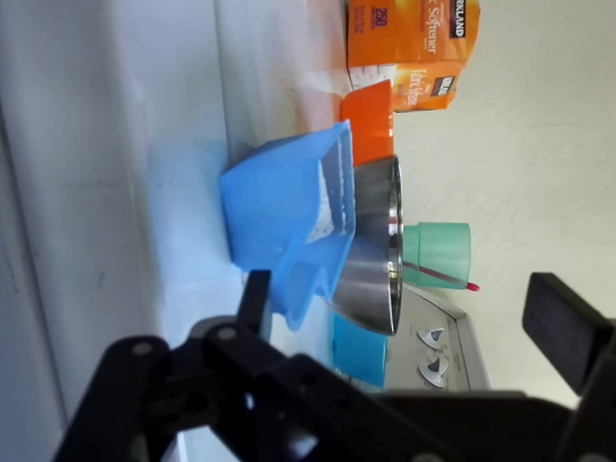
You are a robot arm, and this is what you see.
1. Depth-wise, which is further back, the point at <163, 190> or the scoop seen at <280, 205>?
scoop seen at <280, 205>
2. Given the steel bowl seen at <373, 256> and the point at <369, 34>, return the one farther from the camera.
point at <369, 34>
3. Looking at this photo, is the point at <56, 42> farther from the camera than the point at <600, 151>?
No.
